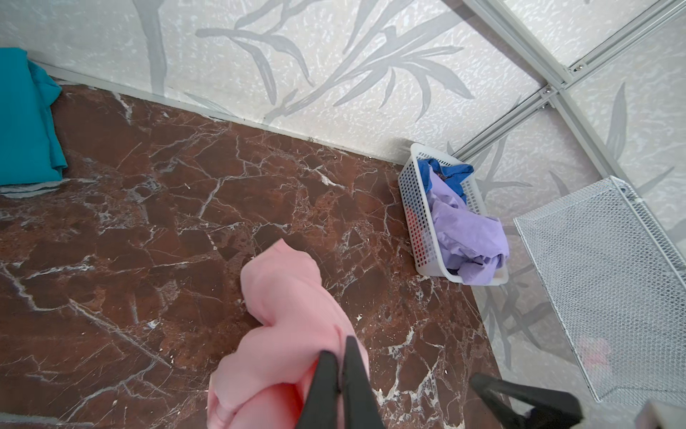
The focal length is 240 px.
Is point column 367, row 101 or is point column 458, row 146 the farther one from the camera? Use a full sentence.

Of point column 367, row 101 and point column 458, row 146, the more distant from the viewpoint is point column 458, row 146.

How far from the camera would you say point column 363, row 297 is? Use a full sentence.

Point column 363, row 297 appears at a camera distance of 0.499 m.

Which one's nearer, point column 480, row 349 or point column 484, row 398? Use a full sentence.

Between point column 480, row 349 and point column 484, row 398, the one more in the foreground is point column 484, row 398.

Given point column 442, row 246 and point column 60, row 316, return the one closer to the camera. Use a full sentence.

Of point column 442, row 246 and point column 60, row 316, the lower depth value goes to point column 60, row 316.

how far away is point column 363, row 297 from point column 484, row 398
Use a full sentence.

As the crow flies, point column 484, row 398 to point column 363, row 297 is 0.287 m.

